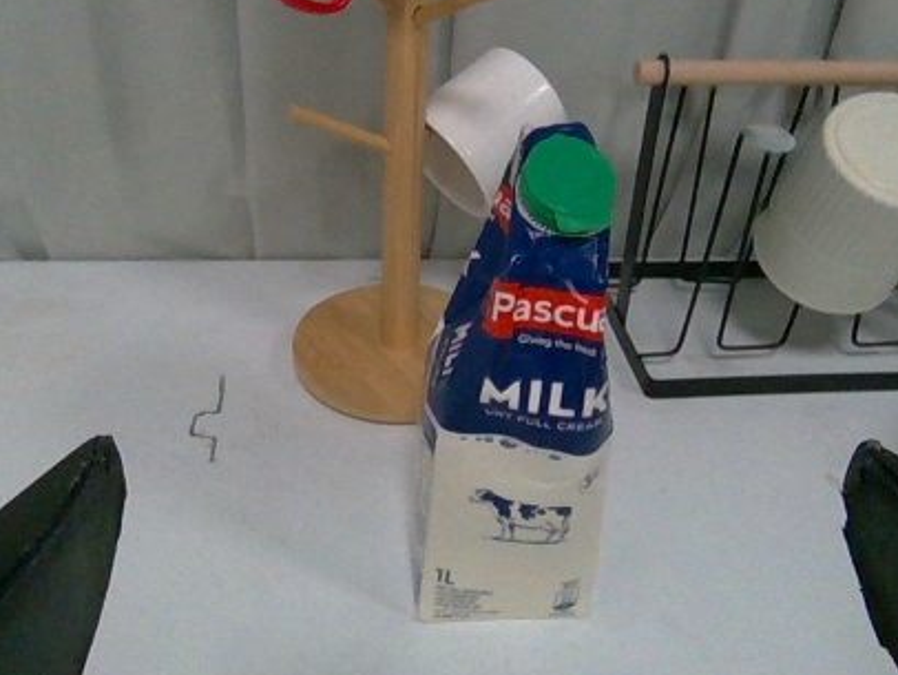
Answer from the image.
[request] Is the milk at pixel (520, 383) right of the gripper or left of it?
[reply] right
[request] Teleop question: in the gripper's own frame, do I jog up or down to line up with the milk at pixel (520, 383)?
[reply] down
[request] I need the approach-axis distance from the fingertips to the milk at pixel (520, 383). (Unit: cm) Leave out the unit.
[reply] 15.7
